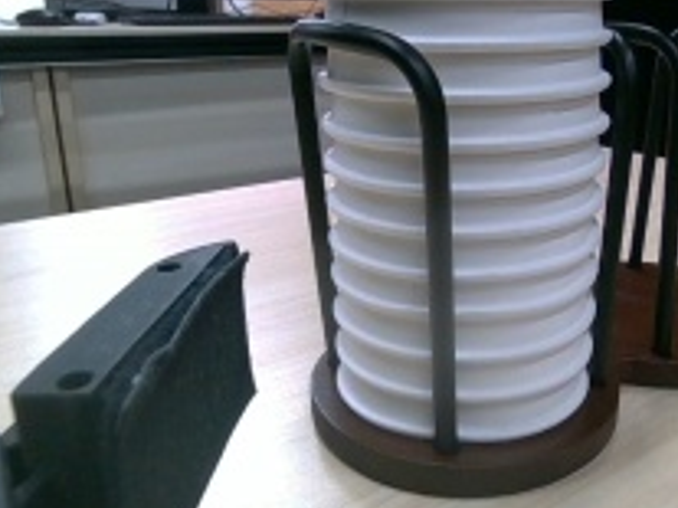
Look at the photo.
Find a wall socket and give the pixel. I can't find the wall socket in this picture.
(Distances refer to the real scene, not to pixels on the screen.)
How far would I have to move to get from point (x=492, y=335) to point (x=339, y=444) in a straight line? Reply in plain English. Approximately 6 centimeters.
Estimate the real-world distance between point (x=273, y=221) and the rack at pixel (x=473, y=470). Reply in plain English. They're about 30 centimeters apart.
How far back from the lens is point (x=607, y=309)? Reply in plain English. That's 23 centimeters.
